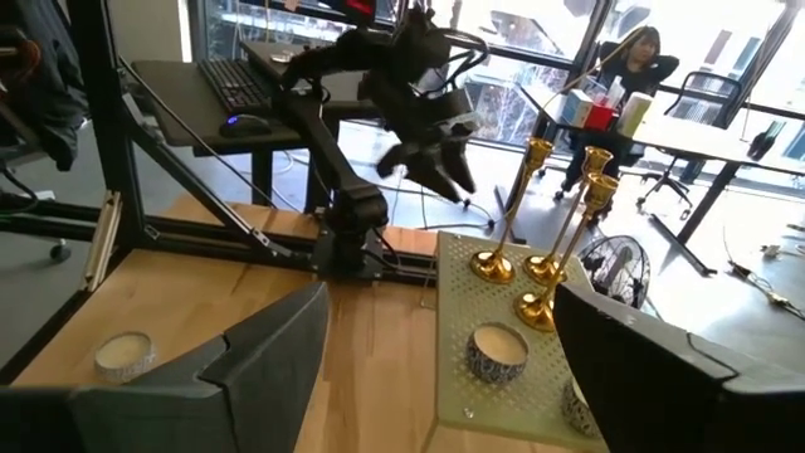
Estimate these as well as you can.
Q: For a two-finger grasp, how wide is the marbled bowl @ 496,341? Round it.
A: roughly 6 centimeters
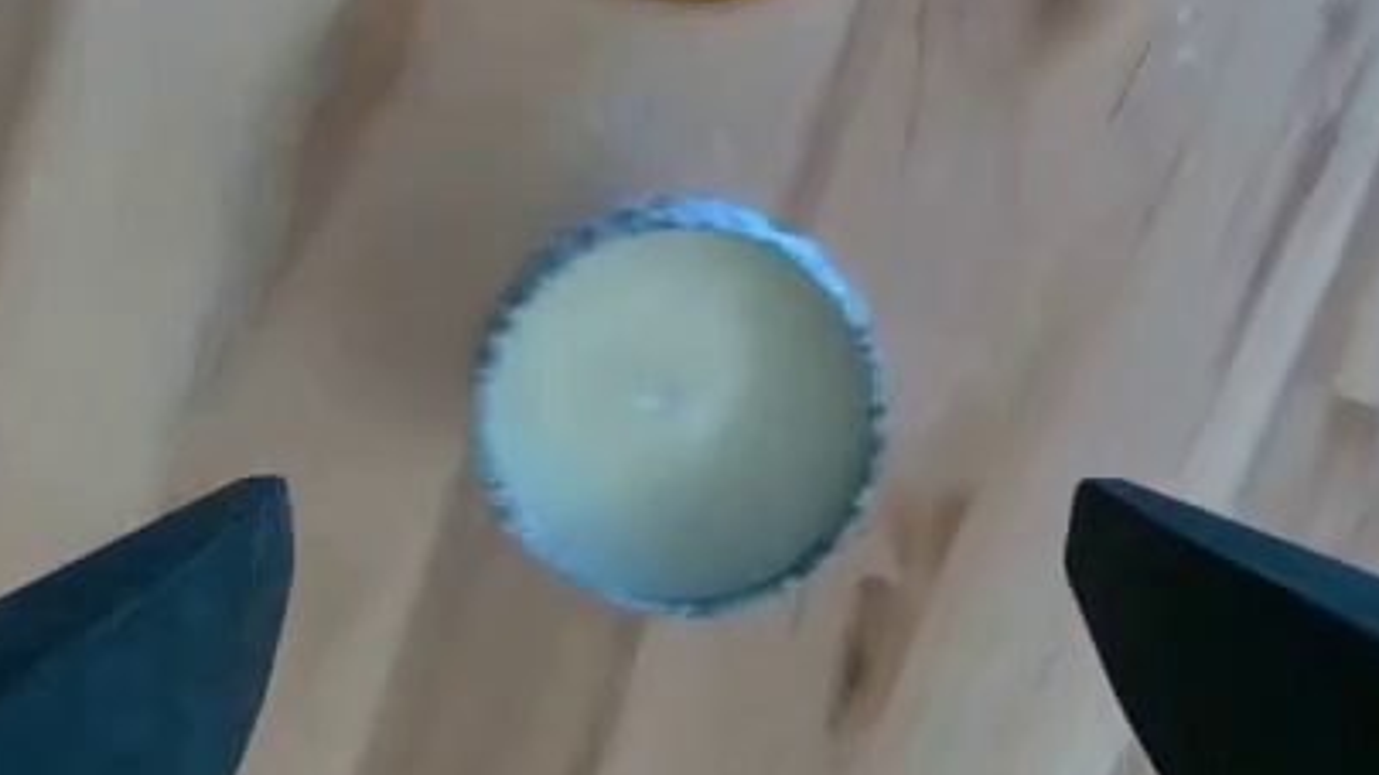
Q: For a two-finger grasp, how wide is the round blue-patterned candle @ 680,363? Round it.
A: roughly 6 centimeters
